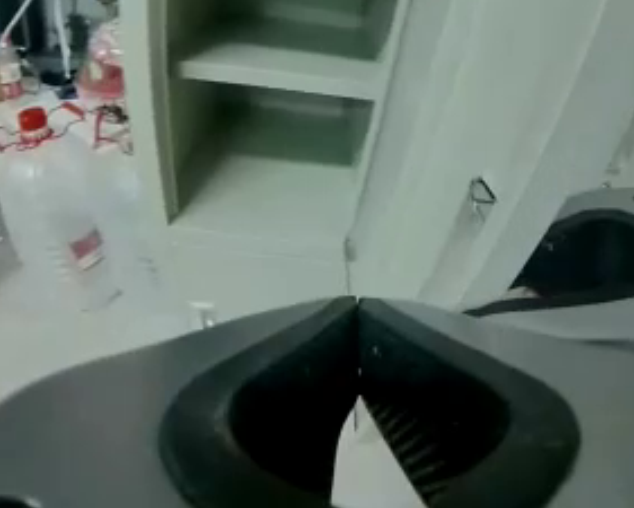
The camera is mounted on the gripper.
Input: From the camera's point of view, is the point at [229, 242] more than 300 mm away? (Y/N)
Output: Y
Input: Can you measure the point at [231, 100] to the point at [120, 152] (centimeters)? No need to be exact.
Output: Approximately 26 cm.
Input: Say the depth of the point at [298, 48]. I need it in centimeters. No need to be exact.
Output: About 44 cm from the camera.
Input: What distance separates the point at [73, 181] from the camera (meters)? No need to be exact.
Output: About 0.64 m.
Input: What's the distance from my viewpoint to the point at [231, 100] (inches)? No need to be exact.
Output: Roughly 28 in.
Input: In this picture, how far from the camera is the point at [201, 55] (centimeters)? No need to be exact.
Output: The point at [201, 55] sits about 36 cm away.
